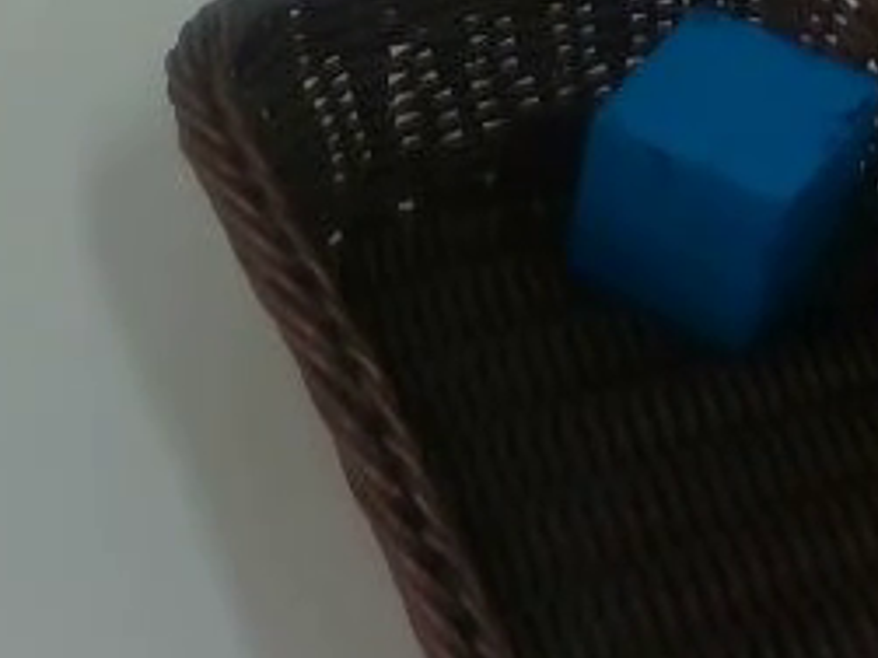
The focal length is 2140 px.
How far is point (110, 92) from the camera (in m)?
0.59
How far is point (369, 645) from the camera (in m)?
0.47
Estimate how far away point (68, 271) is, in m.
0.54
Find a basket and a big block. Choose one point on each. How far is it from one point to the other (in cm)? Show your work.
Basket: at (372, 397), depth ≈ 43.4 cm
Big block: at (722, 176), depth ≈ 47.5 cm
Gap across the image ≈ 9.3 cm
Depth gap = 47.5 − 43.4 = 4.1 cm
Distance = √(gap across the image² + depth gap²) = √(9.3² + 4.1²) = 10.2 cm
